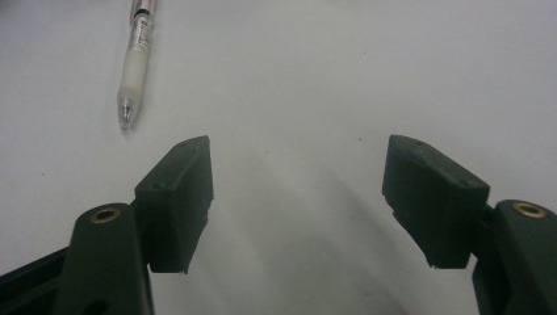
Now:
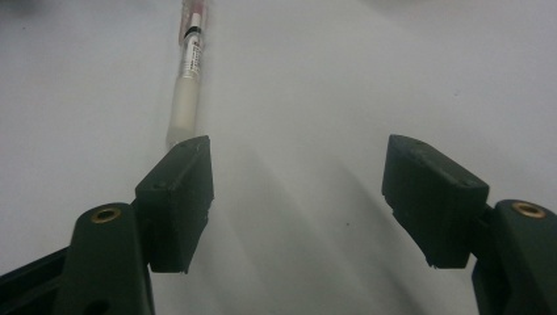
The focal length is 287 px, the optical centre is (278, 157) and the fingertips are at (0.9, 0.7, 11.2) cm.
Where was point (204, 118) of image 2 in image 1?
[152, 97]
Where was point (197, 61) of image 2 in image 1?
[145, 36]
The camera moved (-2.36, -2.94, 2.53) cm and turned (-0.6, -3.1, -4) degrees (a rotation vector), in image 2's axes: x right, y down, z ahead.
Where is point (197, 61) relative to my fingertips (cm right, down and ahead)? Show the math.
Same point in image 1: (145, 36)
Lens distortion: small
Corrected for the turn = (145, 36) rotated by (0.6, 3.1, 4) degrees = (171, 27)
Shift in y = 27 - 61 = -34 px
Pixels from centre = 27 - 157 = -130 px
Depth = (focal length * move down - pixels from centre * move ahead) / shift = (287 * (-2.94) - (-130) * 2.53) / (-34) = (-843.78 - (-328.9)) / (-34) = -514.88 / (-34) = 15.1 cm
Right of the camera = (x - centre x) * depth / focal length = (197 - 278) * 15.1 / 287 = -4.3 cm
Down from the camera = (y - centre y) * depth / focal length = (61 - 157) * 15.1 / 287 = -5.1 cm
From the fingertips = (right, down, depth) - fingertips = (-4.3, -5.1, 15.1) - (0.9, 0.7, 11.2) = (-5.2, -5.8, 3.9) cm
Between the fingers? no
